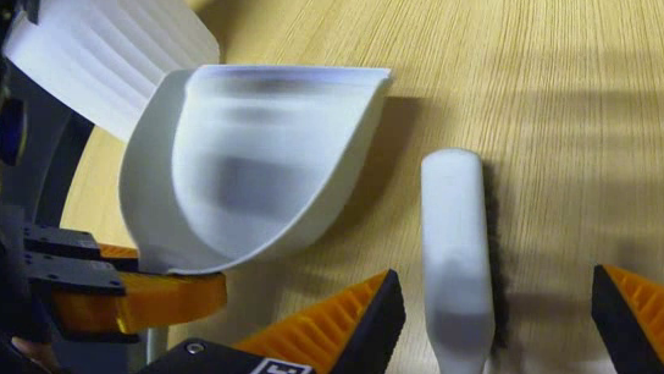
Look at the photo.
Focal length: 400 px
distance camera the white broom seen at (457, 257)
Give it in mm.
203 millimetres.
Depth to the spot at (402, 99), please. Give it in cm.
30.6 centimetres.
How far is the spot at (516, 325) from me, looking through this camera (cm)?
20.4 centimetres.
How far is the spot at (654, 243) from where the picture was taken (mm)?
173 millimetres.
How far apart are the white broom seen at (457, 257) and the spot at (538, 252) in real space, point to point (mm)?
56 millimetres.
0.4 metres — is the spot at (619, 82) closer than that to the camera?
Yes.
